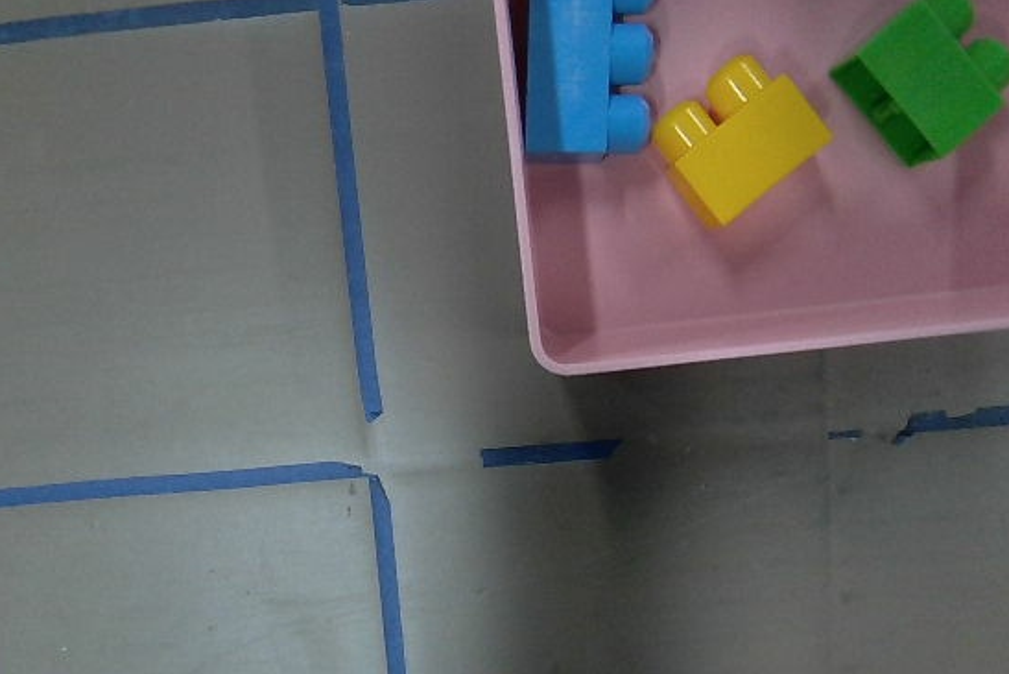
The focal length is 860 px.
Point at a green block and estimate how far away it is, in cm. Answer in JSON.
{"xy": [926, 91], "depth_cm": 38.5}
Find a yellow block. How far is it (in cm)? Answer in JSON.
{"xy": [731, 152], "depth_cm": 39.4}
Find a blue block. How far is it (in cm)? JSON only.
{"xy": [583, 54], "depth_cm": 38.9}
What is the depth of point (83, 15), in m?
0.428
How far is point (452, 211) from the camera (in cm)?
43.6
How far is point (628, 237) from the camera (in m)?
0.433
